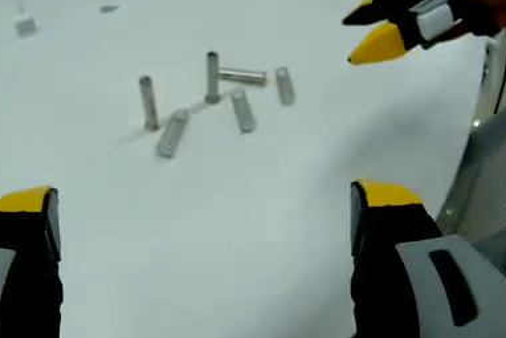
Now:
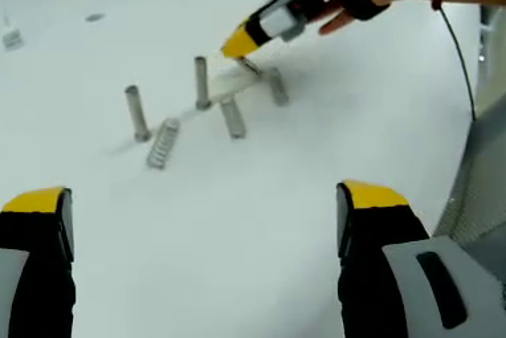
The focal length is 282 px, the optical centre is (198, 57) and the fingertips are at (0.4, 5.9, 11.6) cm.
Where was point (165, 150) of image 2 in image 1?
[174, 141]
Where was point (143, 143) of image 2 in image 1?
[153, 133]
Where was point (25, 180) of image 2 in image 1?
[32, 166]
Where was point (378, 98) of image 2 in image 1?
[383, 101]
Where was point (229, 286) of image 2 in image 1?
[233, 276]
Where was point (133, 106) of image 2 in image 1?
[145, 96]
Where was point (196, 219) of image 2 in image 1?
[202, 208]
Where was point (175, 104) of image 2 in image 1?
[186, 96]
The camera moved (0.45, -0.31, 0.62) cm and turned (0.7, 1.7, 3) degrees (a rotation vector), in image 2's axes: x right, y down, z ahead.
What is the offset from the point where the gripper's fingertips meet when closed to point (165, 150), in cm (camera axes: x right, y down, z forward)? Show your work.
Match in image 1: (174, 141)
Lens distortion: small
Corrected for the turn = (174, 141) rotated by (-0.7, -1.7, -3) degrees = (170, 146)
Parallax in x = 170 - 165 = 5 px, too small to triangulate
Depth by eye ≈ 24.3 cm
Right of the camera ≈ -3.0 cm
Down from the camera ≈ 8.4 cm
Offset = (right, down, depth) - fingertips = (-3.0, 8.4, 24.3) - (0.4, 5.9, 11.6) = (-3.4, 2.5, 12.7) cm
If I closed now, would that point be between the fingertips? no
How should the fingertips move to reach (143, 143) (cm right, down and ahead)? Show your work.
Match in image 1: (153, 133)
Lens distortion: small
Corrected for the turn = (153, 133) rotated by (-0.7, -1.7, -3) degrees = (148, 140)
Parallax in x = 148 - 143 = 5 px, too small to triangulate
Depth by eye ≈ 25.5 cm
Right of the camera ≈ -5.2 cm
Down from the camera ≈ 8.2 cm
Offset = (right, down, depth) - fingertips = (-5.2, 8.2, 25.5) - (0.4, 5.9, 11.6) = (-5.6, 2.3, 13.9) cm
If I closed now, would that point be between the fingertips? no
